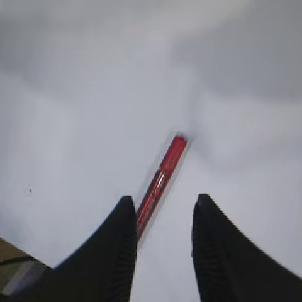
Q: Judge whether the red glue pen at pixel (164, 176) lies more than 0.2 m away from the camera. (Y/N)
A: Y
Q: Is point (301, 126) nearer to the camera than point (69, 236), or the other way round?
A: point (301, 126)
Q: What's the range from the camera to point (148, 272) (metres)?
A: 0.312 m
